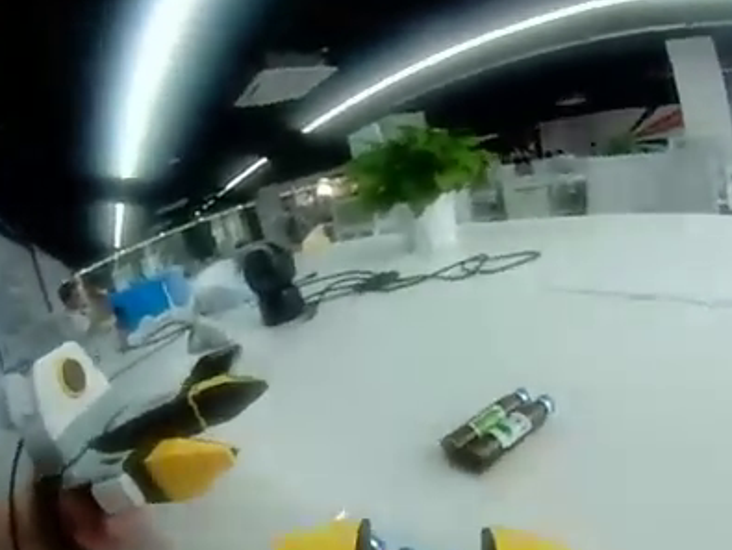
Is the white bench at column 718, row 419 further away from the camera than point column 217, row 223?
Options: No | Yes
No
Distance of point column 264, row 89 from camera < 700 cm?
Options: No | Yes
Yes
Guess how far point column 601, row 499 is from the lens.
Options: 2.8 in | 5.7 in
5.7 in
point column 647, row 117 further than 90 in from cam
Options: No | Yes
Yes
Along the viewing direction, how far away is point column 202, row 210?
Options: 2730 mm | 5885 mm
5885 mm
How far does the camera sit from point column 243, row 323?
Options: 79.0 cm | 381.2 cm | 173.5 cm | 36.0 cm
79.0 cm
